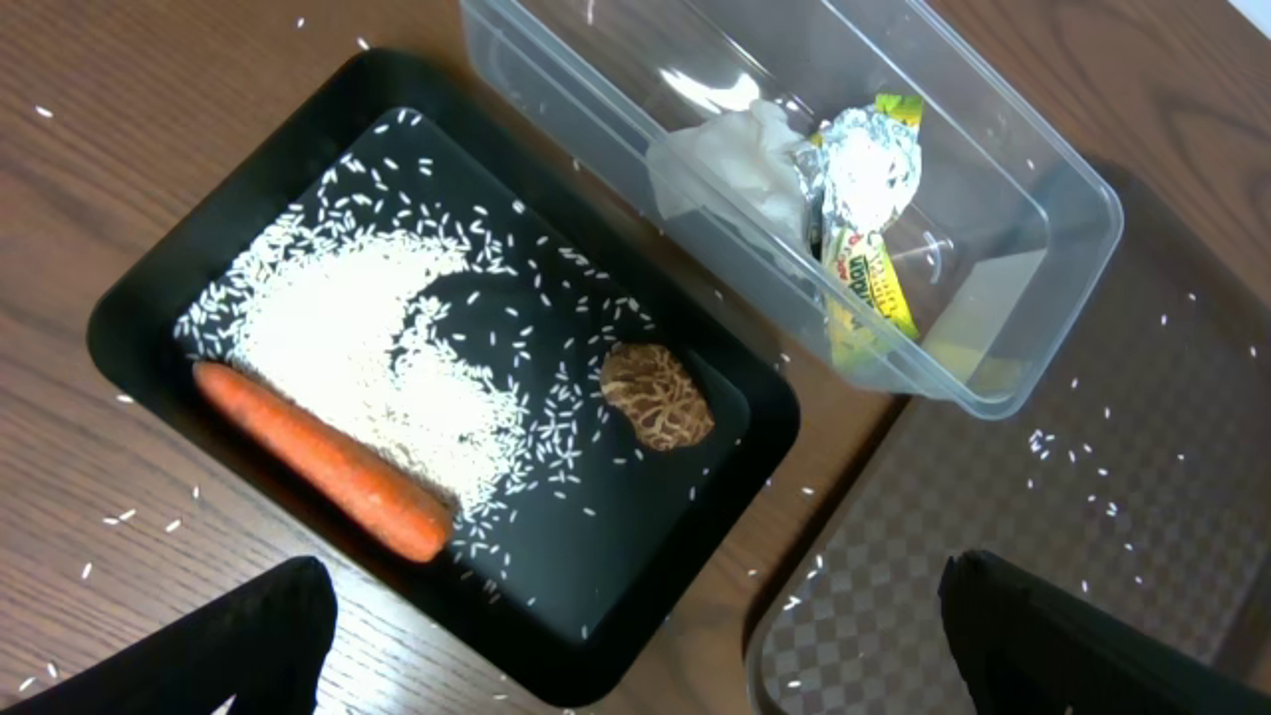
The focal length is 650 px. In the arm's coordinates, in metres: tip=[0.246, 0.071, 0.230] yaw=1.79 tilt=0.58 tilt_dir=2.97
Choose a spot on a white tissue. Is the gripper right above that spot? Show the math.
White tissue: at (739, 145)
Spot straight below the gripper: (522, 459)
Error right in the picture ≈ 0.108 m
Error up in the picture ≈ 0.166 m
Picture right, in the arm's axes = (cos(yaw), sin(yaw)) = (cos(1.79), sin(1.79)) = (-0.217, 0.976)
Picture up, in the arm's axes = (-sin(yaw), cos(yaw)) = (-0.976, -0.217)
Move = error right * picture right + error up * picture up = 0.108 * (-0.217, 0.976) + 0.166 * (-0.976, -0.217) = (-0.185, 0.069) m
Goal = tip + move = (0.246, 0.071) + (-0.185, 0.069) = (0.061, 0.140) m
Length of the move = sqrt((-0.185)^2 + 0.069^2) = 0.197 m
Lined up (within 0.02 m)? 0.197 >= 0.02, so no
